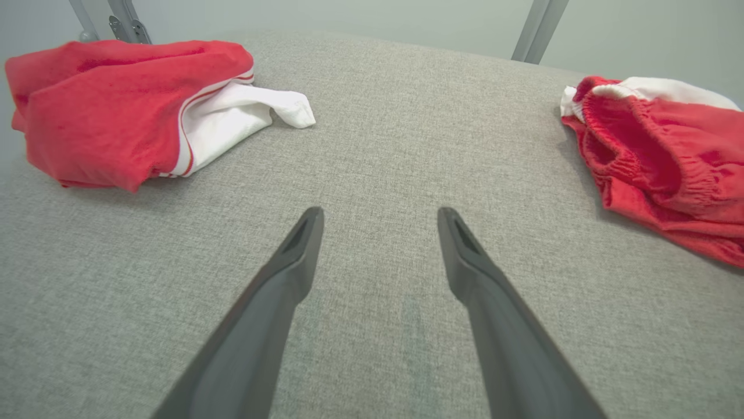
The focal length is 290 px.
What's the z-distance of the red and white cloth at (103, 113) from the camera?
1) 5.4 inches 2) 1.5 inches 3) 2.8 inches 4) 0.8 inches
1
